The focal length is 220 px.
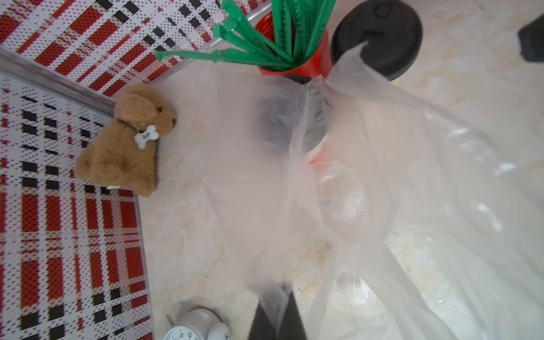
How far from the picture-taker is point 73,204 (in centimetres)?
46.8

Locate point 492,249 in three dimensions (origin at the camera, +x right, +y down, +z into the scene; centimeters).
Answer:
(29.2, 9.9, 28.2)

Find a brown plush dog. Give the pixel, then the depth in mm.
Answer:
[122,144], 450 mm

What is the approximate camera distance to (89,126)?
1.877ft

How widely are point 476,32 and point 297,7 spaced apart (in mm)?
298

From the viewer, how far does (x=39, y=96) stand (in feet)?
1.614

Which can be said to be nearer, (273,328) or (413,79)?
(273,328)

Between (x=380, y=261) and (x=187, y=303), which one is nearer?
(x=380, y=261)

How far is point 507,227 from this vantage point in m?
0.282

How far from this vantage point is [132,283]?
516 mm

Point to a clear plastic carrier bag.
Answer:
[398, 191]

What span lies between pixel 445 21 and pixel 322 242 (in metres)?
0.403

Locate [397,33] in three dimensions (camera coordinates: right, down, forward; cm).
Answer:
(12.1, -12.3, 21.2)

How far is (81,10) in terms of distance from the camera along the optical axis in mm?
430

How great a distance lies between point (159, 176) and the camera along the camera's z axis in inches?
20.66

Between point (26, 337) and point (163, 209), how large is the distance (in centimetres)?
26.3

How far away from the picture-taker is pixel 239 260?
0.405m

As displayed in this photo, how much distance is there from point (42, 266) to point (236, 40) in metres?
0.487
